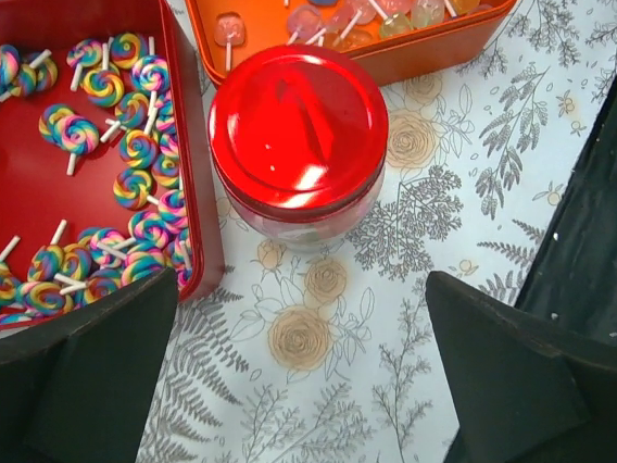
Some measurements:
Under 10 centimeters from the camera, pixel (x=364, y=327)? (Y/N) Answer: N
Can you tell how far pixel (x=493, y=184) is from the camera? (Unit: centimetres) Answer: The z-distance from the camera to pixel (x=493, y=184) is 27.9 centimeters.
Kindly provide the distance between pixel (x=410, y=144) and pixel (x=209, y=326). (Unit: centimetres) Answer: Pixel (x=410, y=144) and pixel (x=209, y=326) are 17.7 centimeters apart.
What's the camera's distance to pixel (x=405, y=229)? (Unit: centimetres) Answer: Pixel (x=405, y=229) sits 27.7 centimeters from the camera.
